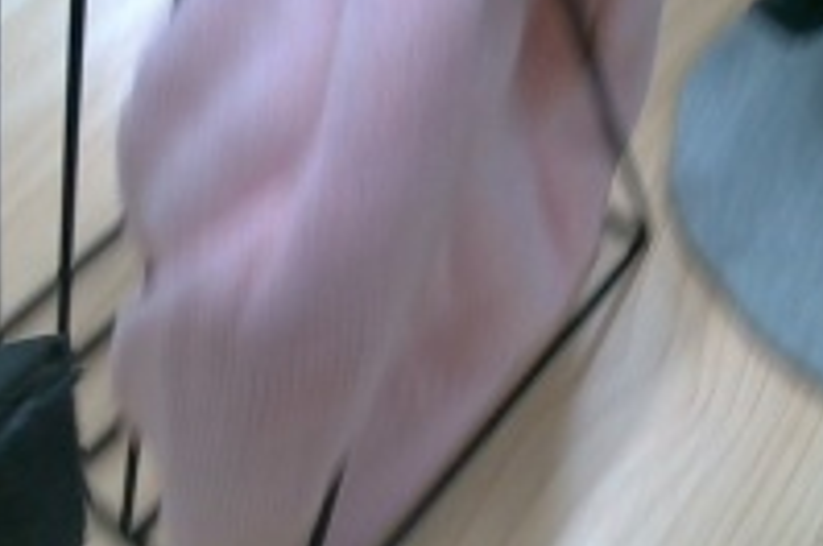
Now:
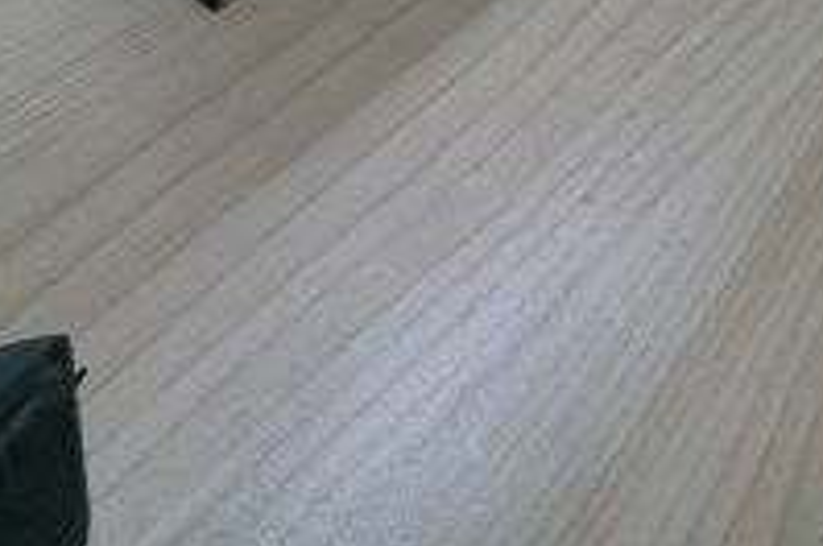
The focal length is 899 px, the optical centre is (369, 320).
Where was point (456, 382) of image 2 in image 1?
out of view
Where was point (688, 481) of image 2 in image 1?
out of view
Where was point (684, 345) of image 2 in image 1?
out of view
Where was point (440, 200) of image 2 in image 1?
out of view
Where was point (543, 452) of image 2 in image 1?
out of view
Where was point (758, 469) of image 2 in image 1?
out of view
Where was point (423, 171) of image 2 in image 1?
out of view
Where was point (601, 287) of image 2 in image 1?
out of view
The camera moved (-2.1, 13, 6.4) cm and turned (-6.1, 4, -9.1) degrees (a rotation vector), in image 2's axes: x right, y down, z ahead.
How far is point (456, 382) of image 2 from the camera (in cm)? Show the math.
Match in image 1: out of view, so can't triangulate
Depth ≈ 14.7 cm
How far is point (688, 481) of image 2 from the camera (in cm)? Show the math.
Match in image 1: out of view, so can't triangulate
Depth ≈ 14.1 cm
